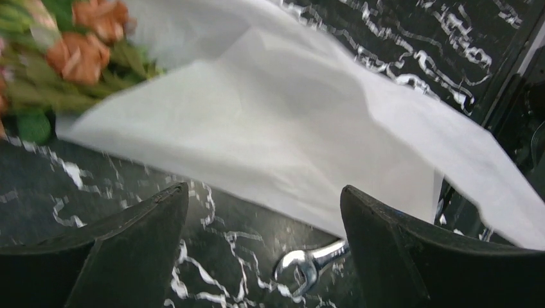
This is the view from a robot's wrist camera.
Along the tool axis, the wrench at column 311, row 260 sits beyond the tool tip by 1.1 inches.
To be level with the paper at column 267, row 119, the gripper must still advance 5.8 inches.
